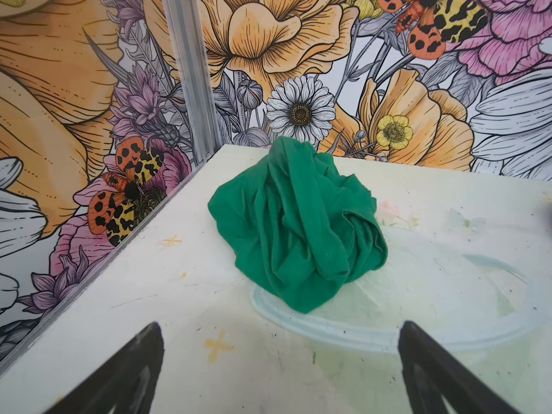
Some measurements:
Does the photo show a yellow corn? no
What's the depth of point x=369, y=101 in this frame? Approximately 0.395 meters.
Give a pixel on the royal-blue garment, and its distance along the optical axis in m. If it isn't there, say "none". none
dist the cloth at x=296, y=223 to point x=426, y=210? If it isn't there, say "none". They're about 0.213 meters apart.
